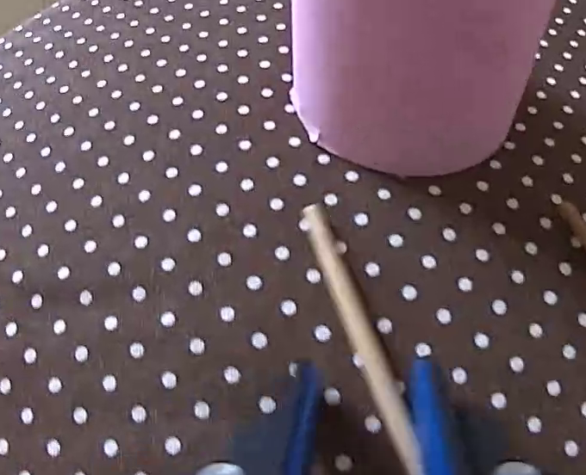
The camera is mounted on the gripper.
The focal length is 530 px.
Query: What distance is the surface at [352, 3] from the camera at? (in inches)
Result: 5.3 inches.
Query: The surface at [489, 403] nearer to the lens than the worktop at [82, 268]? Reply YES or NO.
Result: YES.
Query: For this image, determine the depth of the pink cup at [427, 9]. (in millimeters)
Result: 125 millimeters.
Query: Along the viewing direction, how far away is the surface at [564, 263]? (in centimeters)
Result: 16.0 centimeters.
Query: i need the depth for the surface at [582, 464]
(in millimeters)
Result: 123 millimeters.
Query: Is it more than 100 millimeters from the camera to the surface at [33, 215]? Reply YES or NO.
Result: YES.
